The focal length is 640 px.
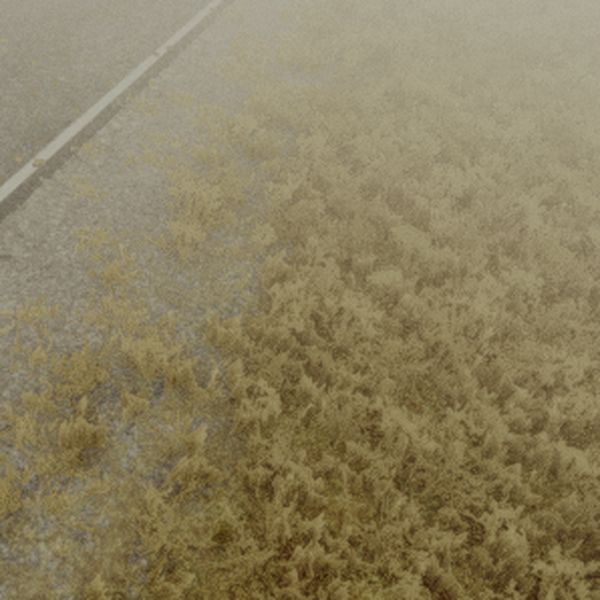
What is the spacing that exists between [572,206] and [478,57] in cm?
481

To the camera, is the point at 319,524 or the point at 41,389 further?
the point at 41,389

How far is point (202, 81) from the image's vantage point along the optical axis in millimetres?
11343

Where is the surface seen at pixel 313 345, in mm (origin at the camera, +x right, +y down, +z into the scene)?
(102, 489, 7280)

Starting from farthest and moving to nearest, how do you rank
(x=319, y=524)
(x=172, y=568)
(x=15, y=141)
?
(x=15, y=141) → (x=319, y=524) → (x=172, y=568)

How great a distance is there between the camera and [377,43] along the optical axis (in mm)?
13175

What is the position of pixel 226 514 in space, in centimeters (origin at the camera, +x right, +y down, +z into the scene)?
(-62, 171, 523)

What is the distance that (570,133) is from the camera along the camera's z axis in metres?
11.1

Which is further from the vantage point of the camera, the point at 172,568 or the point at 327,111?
the point at 327,111

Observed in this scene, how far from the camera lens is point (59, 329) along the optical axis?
657 cm

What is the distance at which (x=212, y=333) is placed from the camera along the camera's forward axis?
6717 mm

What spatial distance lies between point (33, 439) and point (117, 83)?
274 inches

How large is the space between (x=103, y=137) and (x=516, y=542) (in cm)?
748

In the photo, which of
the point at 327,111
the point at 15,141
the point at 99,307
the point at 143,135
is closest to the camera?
the point at 99,307

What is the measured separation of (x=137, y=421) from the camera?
597 centimetres

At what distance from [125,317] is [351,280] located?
2.99 m

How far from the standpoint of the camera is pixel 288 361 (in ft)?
21.0

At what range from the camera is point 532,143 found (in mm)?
11452

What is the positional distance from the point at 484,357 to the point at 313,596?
12.4 feet

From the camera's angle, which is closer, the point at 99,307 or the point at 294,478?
the point at 294,478

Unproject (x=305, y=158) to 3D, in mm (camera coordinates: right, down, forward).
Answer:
(27, -2105, 9480)

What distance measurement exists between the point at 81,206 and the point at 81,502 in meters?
4.22

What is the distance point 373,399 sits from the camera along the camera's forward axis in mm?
6684
